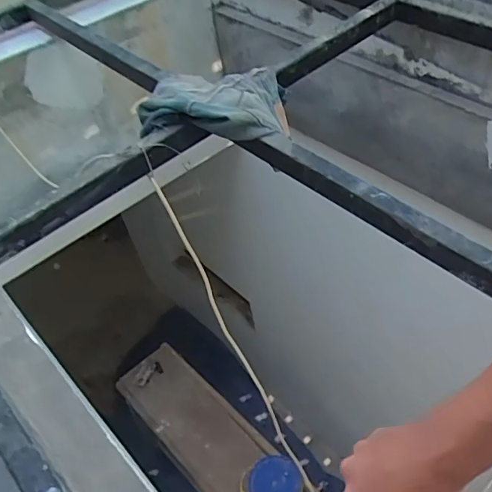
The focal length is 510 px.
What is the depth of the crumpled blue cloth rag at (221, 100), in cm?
115.0
